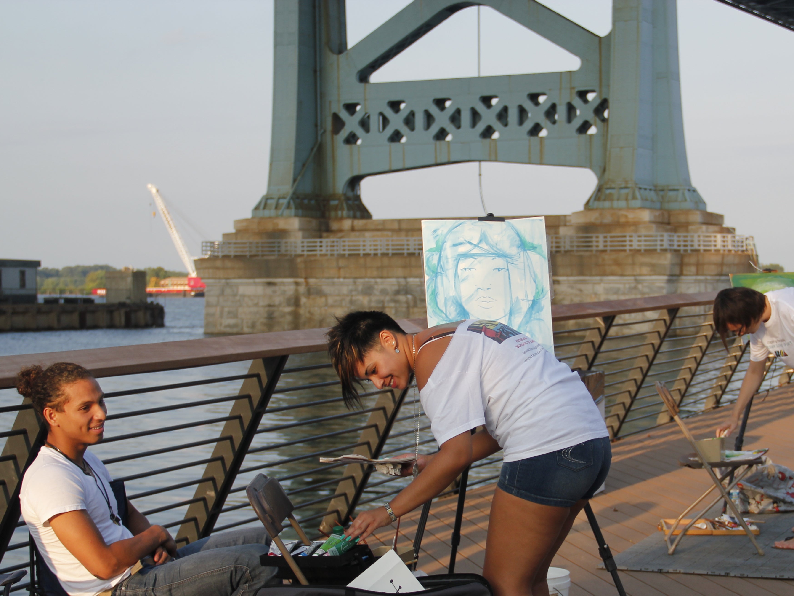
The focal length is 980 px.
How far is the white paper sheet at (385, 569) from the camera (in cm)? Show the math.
Endpoints: (347, 585), (422, 585)
True size: about 19.6 cm
Size in pixels = 422 - 347 = 75 px
Depth = focal length * true size / size in pixels = 980 * 19.6 / 75 = 256.1 cm
